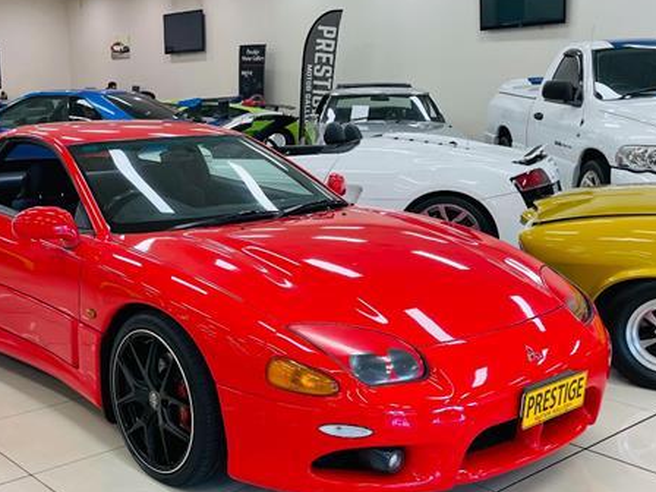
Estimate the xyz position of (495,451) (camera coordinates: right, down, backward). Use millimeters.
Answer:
(477, 592, -2462)

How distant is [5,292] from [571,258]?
241 centimetres

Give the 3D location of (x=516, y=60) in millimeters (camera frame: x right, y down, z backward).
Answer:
(2805, -2789, -13014)

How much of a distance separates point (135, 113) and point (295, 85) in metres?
7.78

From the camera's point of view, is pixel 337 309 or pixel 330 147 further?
pixel 330 147

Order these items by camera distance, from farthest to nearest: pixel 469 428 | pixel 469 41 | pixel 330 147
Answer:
pixel 469 41
pixel 330 147
pixel 469 428

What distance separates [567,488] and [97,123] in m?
2.44

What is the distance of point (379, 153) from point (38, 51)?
19293mm

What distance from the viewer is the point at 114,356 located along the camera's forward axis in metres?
2.76

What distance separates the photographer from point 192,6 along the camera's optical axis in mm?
18525

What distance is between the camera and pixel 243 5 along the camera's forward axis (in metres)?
17.3

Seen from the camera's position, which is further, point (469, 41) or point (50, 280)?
point (469, 41)

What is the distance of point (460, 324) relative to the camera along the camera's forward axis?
2.51 meters

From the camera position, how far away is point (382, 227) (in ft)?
10.4

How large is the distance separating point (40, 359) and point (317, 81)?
36.1ft

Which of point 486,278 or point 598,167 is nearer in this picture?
point 486,278

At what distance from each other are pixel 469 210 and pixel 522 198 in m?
0.31

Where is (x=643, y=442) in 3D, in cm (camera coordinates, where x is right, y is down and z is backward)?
(112, 71, -312)

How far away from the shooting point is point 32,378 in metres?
3.64

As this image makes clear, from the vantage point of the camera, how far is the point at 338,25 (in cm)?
1397

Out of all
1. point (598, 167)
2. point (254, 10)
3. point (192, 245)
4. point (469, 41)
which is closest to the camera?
point (192, 245)

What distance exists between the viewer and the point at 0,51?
21.4 meters

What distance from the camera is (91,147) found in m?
3.27
